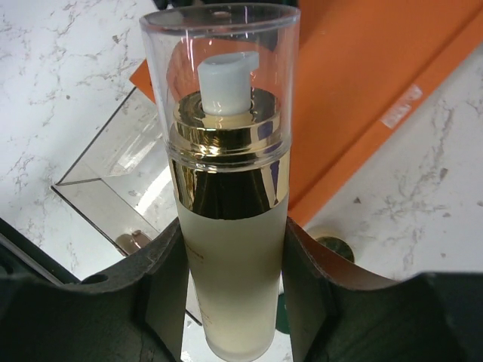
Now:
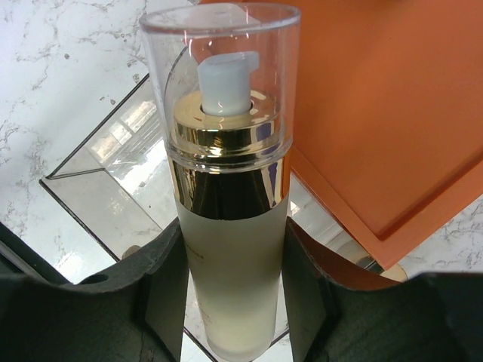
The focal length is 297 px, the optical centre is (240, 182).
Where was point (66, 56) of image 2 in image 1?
[67, 97]
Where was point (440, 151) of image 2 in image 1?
[324, 142]
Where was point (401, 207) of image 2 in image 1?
[302, 185]
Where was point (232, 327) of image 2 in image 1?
moved
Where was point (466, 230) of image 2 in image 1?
[408, 209]
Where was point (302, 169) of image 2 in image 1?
hidden
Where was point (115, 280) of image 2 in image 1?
on the gripper
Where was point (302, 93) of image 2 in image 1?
hidden
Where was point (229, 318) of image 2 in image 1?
moved
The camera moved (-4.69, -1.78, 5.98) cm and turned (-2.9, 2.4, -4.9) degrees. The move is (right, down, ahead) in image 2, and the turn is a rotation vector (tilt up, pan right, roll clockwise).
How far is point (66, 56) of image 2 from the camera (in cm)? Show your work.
Match in image 1: (67, 97)
Lens distortion: small
Without the rotation = (67, 97) rotated by (2.9, -2.4, 4.9) degrees = (56, 62)
Shift in x = 56 - 66 = -10 px
Pixels from centre = 56 - 240 = -184 px
Depth = (focal length * move right - pixels from centre * move ahead) / shift = (297 * (-4.69) - (-184) * 5.98) / (-10) = (-1392.93 - (-1100.32)) / (-10) = -292.61 / (-10) = 29.3 cm
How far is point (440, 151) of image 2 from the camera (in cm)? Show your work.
Match in image 1: (324, 142)
Lens distortion: small
Without the rotation = (324, 142) rotated by (2.9, -2.4, 4.9) degrees = (315, 134)
Shift in x = 315 - 440 = -125 px
Pixels from centre = 315 - 240 = 75 px
Depth = (focal length * move right - pixels from centre * move ahead) / shift = (297 * (-4.69) - 75 * 5.98) / (-125) = (-1392.93 - 448.5) / (-125) = -1841.43 / (-125) = 14.7 cm
